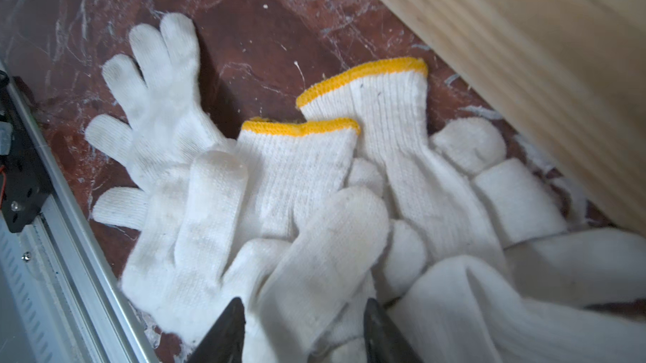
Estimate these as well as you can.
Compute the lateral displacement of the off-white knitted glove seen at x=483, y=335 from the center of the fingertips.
Right: 5.8 centimeters

